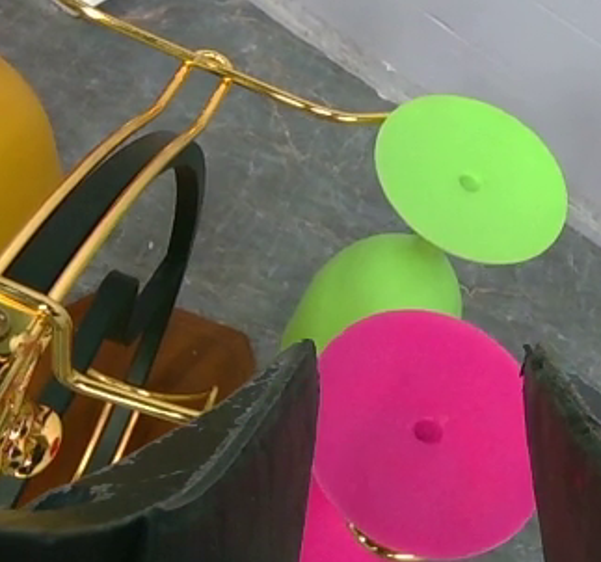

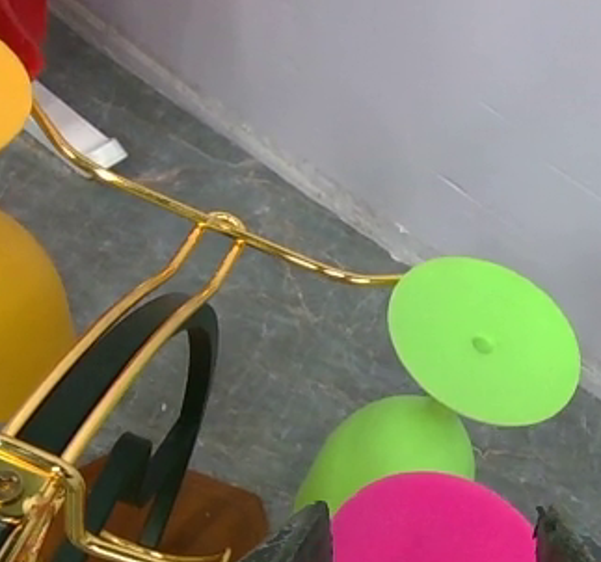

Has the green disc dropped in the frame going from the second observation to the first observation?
no
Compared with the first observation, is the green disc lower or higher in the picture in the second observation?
lower
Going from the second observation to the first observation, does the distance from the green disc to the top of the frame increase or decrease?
decrease
